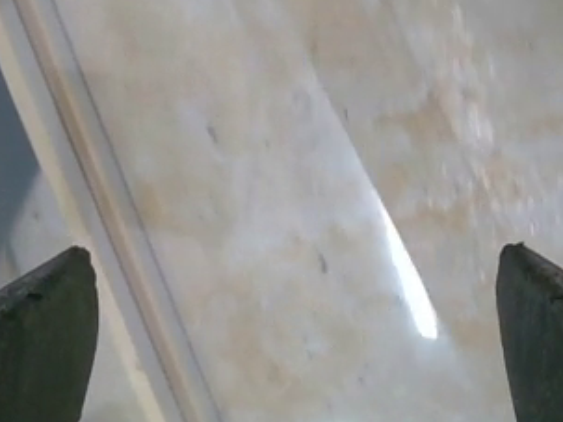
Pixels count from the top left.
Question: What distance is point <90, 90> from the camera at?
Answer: 31.2 cm.

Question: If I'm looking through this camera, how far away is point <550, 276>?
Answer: 12.5 cm.

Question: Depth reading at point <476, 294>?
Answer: 21.8 cm.

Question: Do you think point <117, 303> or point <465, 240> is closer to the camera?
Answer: Point <465, 240>.

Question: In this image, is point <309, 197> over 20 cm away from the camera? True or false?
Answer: True.

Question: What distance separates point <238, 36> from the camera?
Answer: 24.2 cm.

